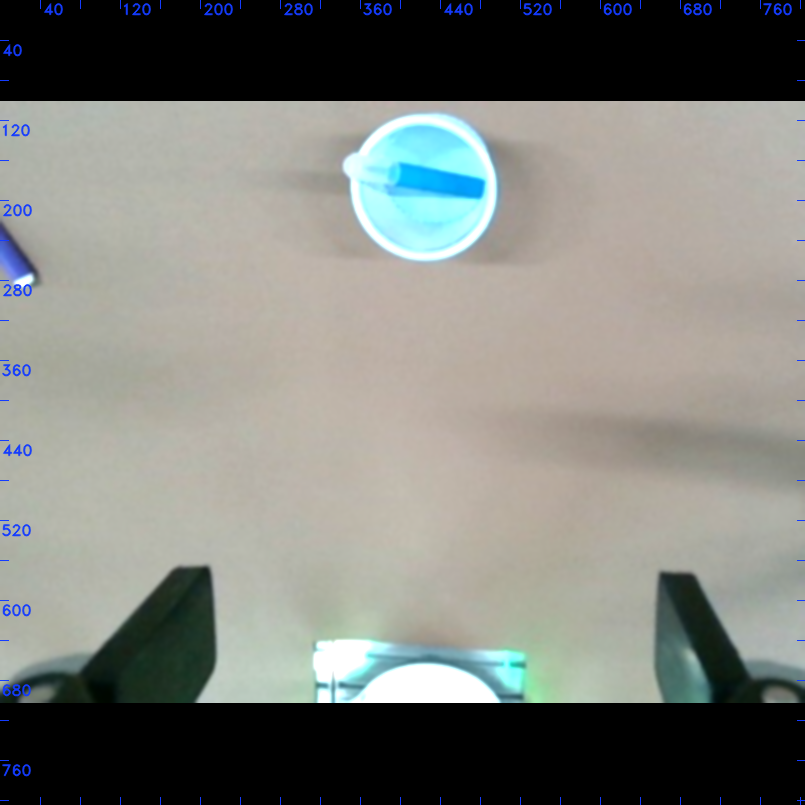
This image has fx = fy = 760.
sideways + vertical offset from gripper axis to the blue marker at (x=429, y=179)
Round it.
3 centimeters left / 11 centimeters up.

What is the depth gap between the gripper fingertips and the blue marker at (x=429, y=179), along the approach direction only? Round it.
36 centimeters.

